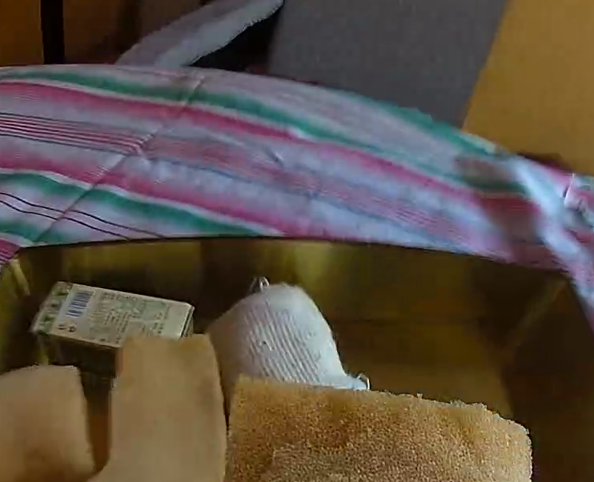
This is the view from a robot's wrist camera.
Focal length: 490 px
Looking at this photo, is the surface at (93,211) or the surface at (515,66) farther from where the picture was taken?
The surface at (515,66).
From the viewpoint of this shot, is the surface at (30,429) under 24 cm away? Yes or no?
Yes.
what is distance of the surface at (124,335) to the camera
19.6 cm.
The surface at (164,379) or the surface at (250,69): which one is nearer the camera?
The surface at (164,379).
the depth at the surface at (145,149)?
35.6 cm.
